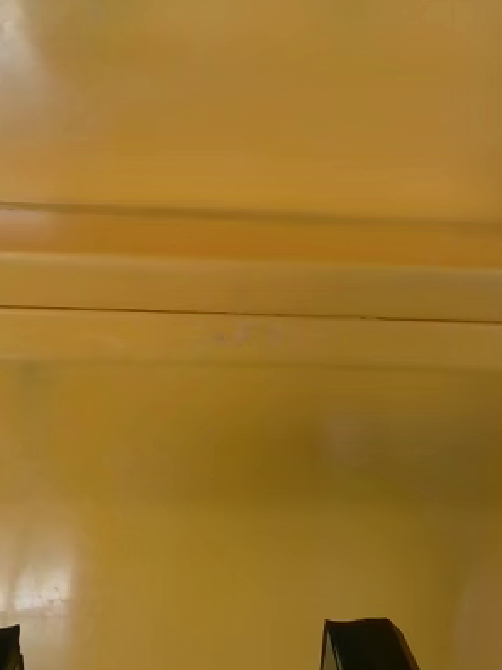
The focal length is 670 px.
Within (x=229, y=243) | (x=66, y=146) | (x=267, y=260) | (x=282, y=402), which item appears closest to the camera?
(x=267, y=260)

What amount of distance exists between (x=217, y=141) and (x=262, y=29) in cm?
3.9

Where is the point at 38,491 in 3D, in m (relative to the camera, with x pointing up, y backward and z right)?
(-0.063, -0.260, -0.085)

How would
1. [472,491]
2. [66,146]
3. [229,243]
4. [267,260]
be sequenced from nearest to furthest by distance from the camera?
1. [267,260]
2. [229,243]
3. [66,146]
4. [472,491]

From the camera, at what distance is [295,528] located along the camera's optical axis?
0.28 m

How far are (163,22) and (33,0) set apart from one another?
43mm

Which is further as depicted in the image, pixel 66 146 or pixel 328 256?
pixel 66 146

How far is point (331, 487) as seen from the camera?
0.28 m

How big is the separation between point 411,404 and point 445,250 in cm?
7.3

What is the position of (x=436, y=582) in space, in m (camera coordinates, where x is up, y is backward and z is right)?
(-0.108, -0.299, 0.080)

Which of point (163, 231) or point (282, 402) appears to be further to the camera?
point (282, 402)

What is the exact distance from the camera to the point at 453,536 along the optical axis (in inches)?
11.54

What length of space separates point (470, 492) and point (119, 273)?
18.7cm

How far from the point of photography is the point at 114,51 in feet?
0.71

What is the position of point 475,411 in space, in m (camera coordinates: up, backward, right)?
(-0.030, -0.276, 0.089)

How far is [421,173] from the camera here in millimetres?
245

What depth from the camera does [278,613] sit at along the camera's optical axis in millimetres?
293

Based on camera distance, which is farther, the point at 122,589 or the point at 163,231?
the point at 122,589

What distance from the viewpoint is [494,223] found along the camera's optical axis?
253mm

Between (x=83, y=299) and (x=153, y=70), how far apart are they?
0.09 meters

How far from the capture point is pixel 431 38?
0.23m

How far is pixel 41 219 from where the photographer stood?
8.70 inches

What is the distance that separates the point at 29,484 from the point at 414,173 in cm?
18.8
